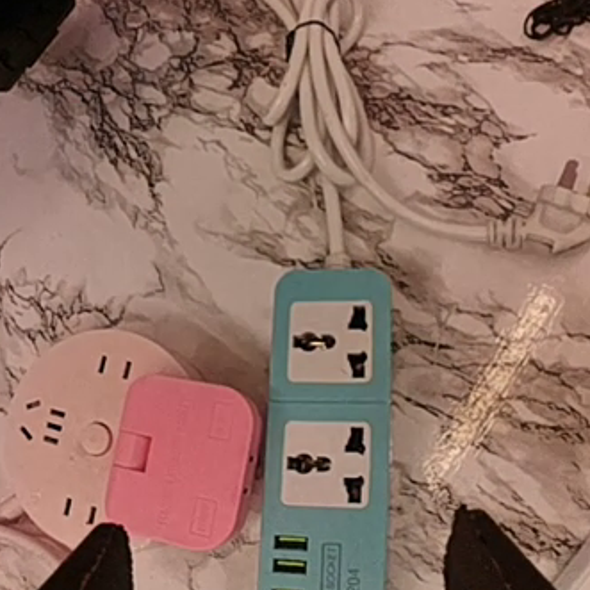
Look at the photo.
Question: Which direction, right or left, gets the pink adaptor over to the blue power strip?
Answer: right

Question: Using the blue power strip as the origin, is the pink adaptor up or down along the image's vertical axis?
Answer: down

